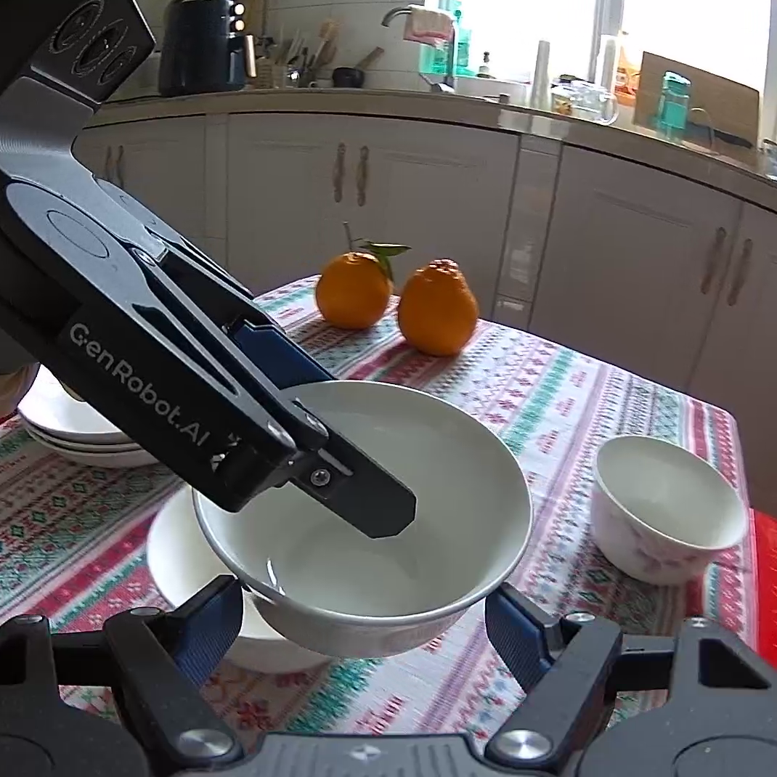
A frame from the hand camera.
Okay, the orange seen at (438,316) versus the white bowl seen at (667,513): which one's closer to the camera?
the white bowl

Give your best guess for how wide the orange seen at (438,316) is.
7.8 cm

